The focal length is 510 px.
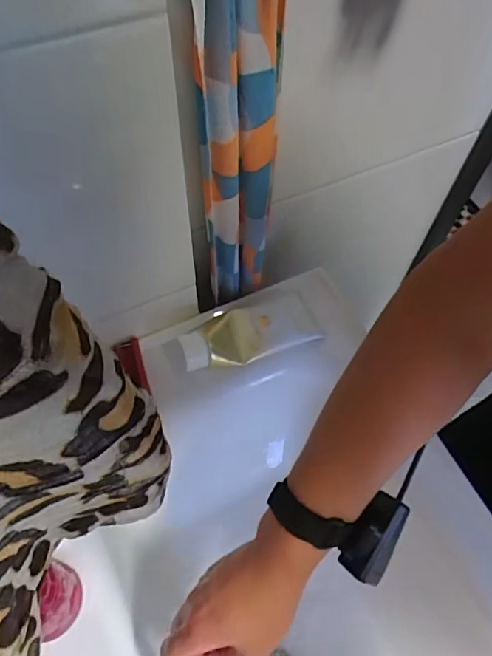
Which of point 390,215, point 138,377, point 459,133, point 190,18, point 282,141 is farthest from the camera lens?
point 390,215

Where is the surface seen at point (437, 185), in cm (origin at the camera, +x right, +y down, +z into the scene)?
(28.4, -21.1, 75.1)

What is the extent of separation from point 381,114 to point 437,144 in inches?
5.89

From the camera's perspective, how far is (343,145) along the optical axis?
582 millimetres

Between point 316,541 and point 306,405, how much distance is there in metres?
0.267

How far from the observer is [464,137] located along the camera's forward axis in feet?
2.252

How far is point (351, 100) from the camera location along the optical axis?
1.696ft

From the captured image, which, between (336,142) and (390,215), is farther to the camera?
(390,215)

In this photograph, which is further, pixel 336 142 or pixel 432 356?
pixel 336 142

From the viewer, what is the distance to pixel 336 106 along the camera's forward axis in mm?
512

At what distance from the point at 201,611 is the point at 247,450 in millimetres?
247

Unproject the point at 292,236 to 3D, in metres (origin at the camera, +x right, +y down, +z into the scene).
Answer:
(0.063, -0.125, 0.691)

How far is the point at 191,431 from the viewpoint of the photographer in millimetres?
611

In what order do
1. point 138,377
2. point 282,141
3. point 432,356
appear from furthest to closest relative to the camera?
point 138,377 → point 282,141 → point 432,356

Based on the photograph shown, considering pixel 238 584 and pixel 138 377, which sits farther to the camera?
pixel 138 377

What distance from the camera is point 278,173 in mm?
582

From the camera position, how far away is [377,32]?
487mm

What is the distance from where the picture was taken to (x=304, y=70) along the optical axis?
0.448 meters

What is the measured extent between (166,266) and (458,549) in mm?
413

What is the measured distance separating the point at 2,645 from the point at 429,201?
0.746 m

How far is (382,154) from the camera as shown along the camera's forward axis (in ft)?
2.084

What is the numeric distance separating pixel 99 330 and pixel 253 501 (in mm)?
296

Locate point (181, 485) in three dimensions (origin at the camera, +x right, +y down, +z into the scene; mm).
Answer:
(-80, 195, 625)
